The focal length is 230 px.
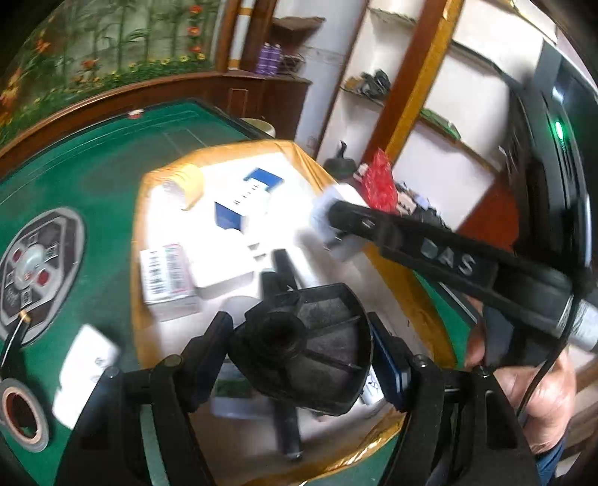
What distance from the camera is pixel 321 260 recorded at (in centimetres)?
20.6

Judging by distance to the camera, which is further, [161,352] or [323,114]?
[323,114]

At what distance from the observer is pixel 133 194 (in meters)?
0.226

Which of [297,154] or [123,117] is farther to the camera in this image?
[123,117]

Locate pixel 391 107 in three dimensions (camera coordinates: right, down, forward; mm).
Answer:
(464, -717, 898)

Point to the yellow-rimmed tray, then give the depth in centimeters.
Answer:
(406,295), 17.2 centimeters

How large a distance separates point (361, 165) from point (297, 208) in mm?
1084

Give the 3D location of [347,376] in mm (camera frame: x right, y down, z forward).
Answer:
(21, 52, 86)

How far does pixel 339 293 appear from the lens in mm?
111

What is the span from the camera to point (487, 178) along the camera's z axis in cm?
80.2

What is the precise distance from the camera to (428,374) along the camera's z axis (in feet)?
0.209

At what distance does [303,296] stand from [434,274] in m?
0.062

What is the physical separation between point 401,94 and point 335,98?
0.346 meters

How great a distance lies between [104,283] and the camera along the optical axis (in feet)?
0.498

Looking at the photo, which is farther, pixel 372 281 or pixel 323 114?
pixel 323 114

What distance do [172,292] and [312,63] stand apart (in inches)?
66.06

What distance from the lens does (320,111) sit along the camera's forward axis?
134.3cm

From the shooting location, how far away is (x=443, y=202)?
1030mm
